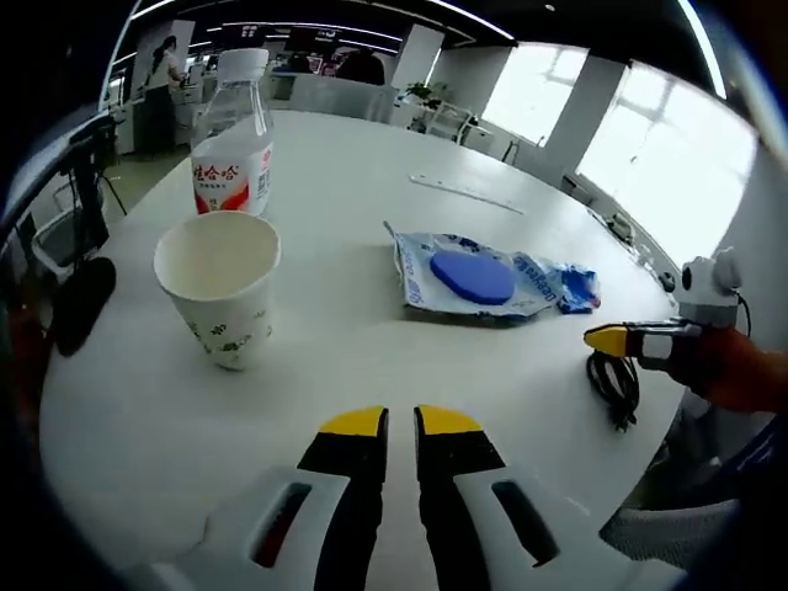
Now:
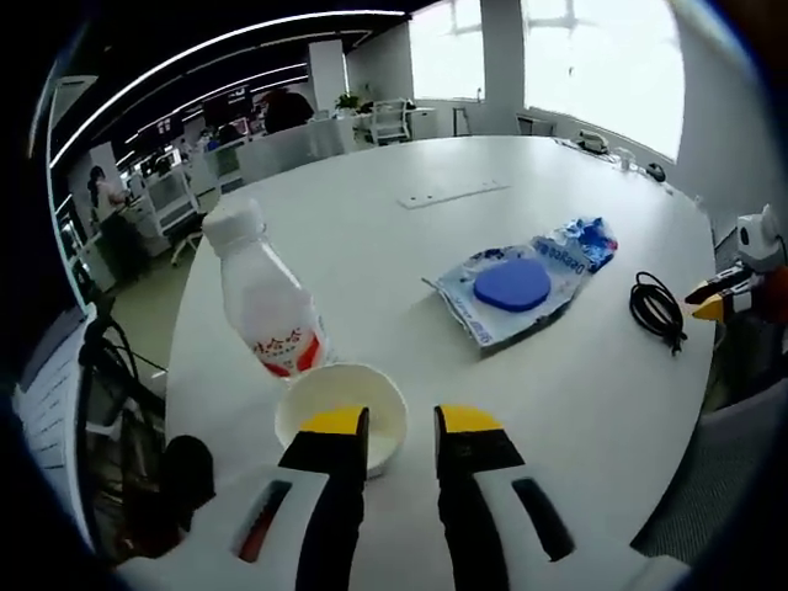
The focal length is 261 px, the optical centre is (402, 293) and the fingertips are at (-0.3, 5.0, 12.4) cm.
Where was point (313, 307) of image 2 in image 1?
[262, 161]
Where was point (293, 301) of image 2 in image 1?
[247, 141]
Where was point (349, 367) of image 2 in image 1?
[256, 219]
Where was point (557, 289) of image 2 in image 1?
[517, 302]
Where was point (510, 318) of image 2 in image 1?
[454, 299]
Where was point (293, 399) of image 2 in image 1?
[193, 230]
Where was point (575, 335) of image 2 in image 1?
[517, 352]
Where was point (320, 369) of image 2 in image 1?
[232, 213]
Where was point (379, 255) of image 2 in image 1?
[362, 199]
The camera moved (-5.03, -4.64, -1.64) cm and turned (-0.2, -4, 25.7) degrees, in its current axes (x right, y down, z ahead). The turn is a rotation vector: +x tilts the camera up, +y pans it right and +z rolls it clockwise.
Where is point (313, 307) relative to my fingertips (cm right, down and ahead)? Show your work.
Match in image 1: (262, 161)
Lens distortion: too large to triangulate
Estimated depth ≈ 15.2 cm
Right of the camera ≈ -5.4 cm
Down from the camera ≈ 0.9 cm
Offset = (right, down, depth) - fingertips = (-5.4, 0.9, 15.2) - (-0.3, 5.0, 12.4) = (-5.1, -4.1, 2.8) cm
Would the fingertips close on that exact spot? no
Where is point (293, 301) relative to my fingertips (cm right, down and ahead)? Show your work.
Match in image 1: (247, 141)
Lens distortion: too large to triangulate
Estimated depth ≈ 13.5 cm
Right of the camera ≈ -6.0 cm
Down from the camera ≈ 0.4 cm
Offset = (right, down, depth) - fingertips = (-6.0, 0.4, 13.5) - (-0.3, 5.0, 12.4) = (-5.7, -4.6, 1.1) cm
Would the fingertips close on that exact spot? no
